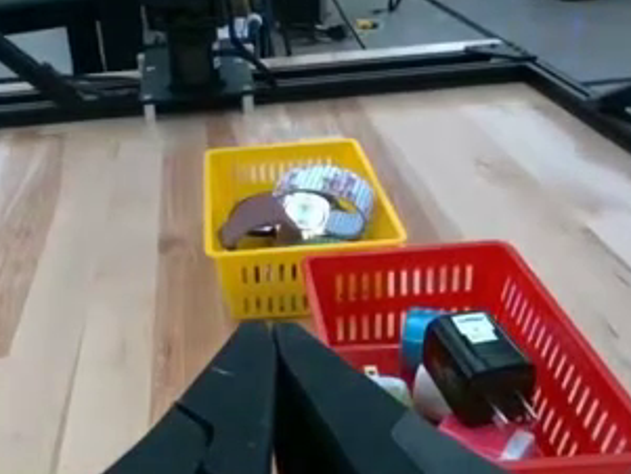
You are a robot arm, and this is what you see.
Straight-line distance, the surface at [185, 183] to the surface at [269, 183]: 10.7 cm.
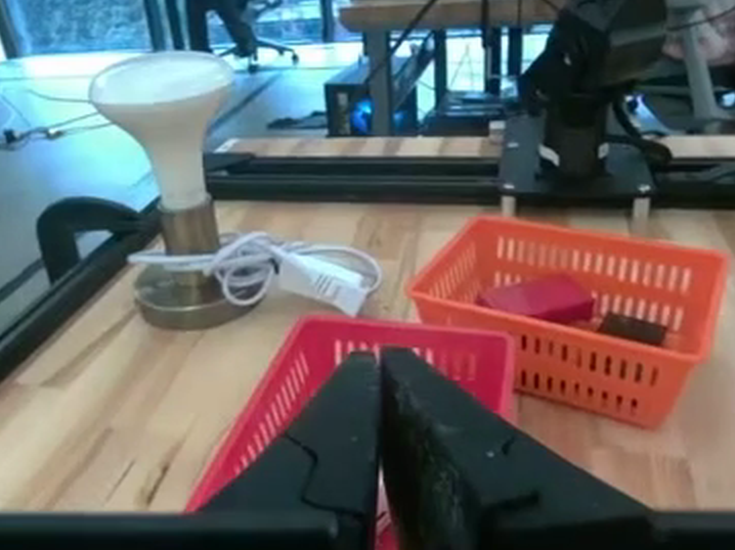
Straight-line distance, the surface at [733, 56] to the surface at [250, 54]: 285.2 cm.
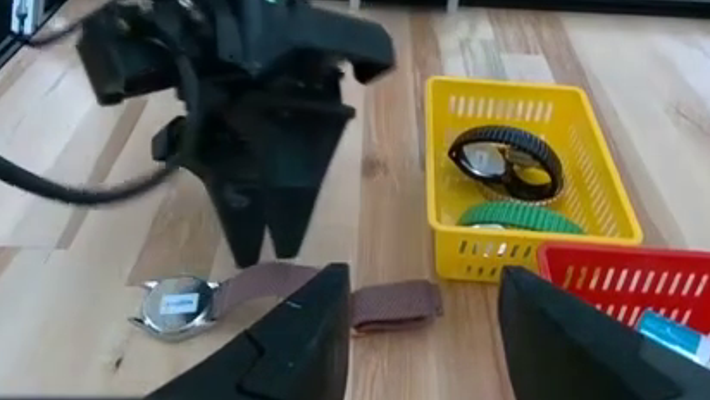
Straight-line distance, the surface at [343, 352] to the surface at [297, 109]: 18.0 cm.
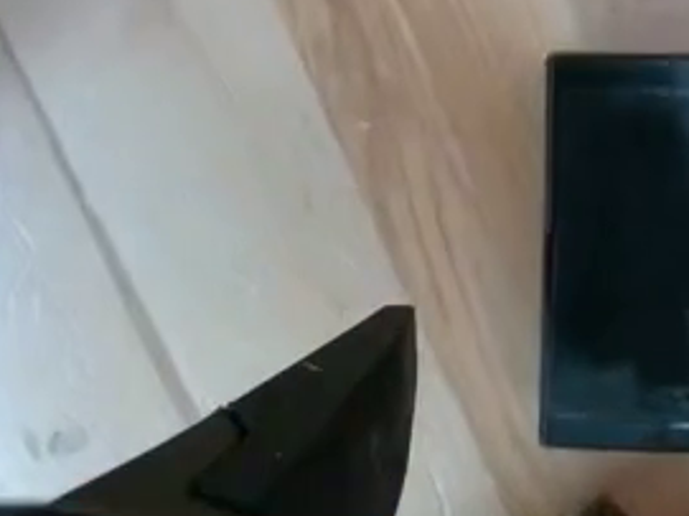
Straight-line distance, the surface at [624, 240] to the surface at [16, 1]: 10.6 cm.
